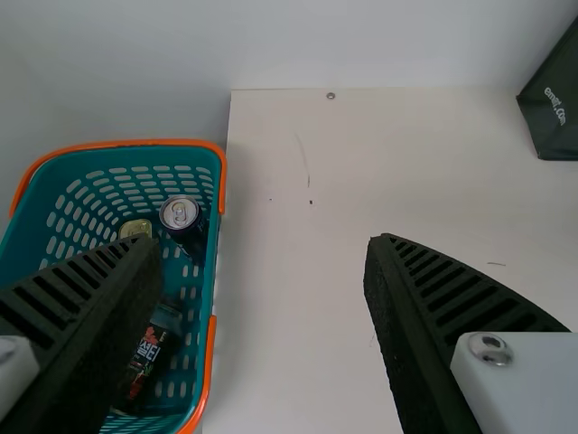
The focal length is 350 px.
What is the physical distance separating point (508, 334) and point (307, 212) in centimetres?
43.1

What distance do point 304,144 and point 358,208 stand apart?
0.137 meters

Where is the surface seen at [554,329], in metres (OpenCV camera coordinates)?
(0.055, 0.024, 0.072)

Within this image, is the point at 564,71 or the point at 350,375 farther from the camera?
the point at 564,71

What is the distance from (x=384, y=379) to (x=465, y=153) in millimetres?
355

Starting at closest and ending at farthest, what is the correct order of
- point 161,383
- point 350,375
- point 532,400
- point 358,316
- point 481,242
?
1. point 532,400
2. point 350,375
3. point 358,316
4. point 481,242
5. point 161,383

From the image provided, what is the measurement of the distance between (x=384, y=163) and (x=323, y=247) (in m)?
0.167

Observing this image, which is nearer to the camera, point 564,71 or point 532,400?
point 532,400

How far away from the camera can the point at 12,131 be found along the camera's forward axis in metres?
0.533

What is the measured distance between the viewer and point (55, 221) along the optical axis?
49.1 centimetres

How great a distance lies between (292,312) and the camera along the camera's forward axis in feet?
1.424

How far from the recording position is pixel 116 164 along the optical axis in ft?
1.742

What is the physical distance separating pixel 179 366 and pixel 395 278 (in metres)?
0.527

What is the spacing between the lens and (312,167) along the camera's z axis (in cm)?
53.3

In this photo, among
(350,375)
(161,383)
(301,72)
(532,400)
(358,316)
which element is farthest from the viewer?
(301,72)

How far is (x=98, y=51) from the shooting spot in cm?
53.4

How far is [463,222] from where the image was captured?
485 mm

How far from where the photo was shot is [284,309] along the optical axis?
436mm

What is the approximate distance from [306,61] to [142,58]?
0.846ft

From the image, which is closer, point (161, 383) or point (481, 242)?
point (481, 242)

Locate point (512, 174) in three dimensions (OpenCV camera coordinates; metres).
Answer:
(0.333, -0.054, 0.520)

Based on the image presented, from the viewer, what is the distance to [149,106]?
632 millimetres

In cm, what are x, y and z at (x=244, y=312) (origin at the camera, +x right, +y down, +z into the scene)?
(-5.5, 12.5, 43.5)
